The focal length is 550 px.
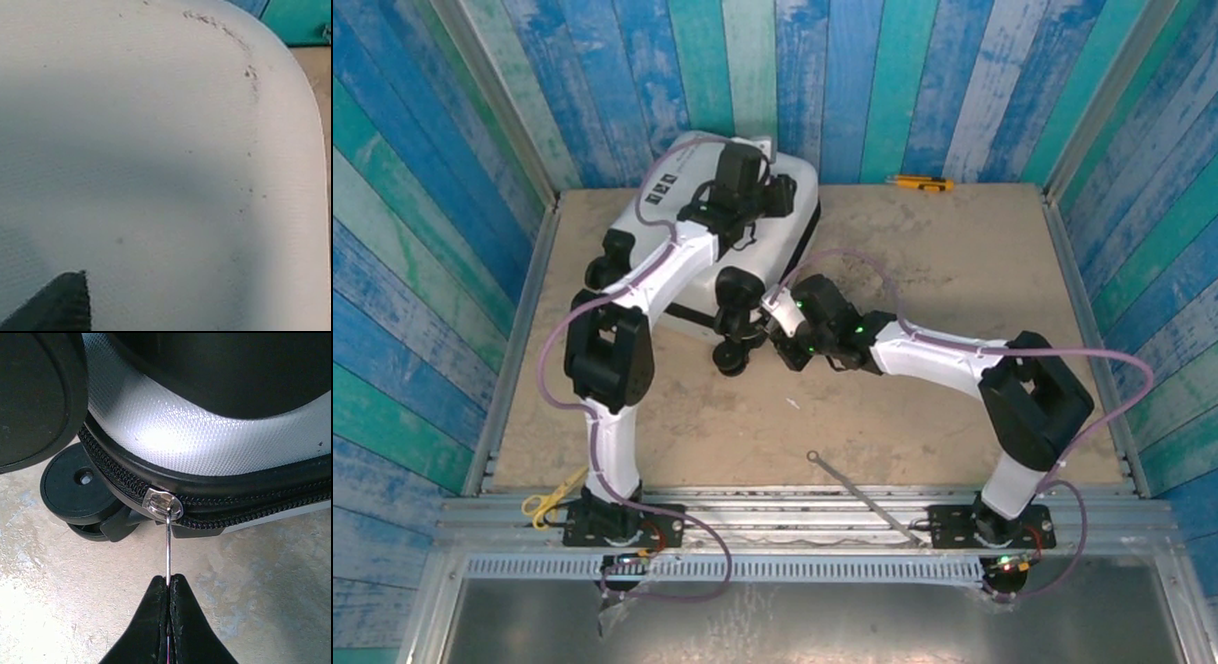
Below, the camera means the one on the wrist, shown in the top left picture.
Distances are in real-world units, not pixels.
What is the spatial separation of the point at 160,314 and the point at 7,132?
2.03 inches

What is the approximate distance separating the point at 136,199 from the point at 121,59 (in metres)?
0.04

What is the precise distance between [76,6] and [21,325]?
86mm

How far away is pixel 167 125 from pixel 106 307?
0.145ft

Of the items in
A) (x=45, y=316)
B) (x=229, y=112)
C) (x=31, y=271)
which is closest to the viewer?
(x=45, y=316)

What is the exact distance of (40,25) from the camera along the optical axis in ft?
0.44

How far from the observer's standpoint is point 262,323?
0.11 metres

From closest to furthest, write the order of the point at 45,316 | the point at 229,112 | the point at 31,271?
the point at 45,316
the point at 31,271
the point at 229,112

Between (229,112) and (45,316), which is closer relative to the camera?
(45,316)

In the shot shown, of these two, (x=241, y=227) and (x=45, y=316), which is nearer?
(x=45, y=316)

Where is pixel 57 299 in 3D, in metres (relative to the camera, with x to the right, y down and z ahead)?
(-0.016, 0.020, 0.087)

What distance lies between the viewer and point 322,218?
0.13 meters

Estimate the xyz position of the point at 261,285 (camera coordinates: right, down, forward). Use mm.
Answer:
(20, 25, 116)

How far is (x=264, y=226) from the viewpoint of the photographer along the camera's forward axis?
0.12 metres

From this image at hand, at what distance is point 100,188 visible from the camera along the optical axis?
4.81 inches

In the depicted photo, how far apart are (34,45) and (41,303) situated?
7.0 centimetres

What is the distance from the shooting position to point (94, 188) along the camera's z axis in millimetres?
122

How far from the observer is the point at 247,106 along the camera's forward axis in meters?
0.14

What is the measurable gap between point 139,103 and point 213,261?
0.04 m

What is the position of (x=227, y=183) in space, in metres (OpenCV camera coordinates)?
(0.014, 0.004, 0.127)

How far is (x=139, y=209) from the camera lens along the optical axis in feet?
0.40

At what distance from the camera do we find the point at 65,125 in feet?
0.42
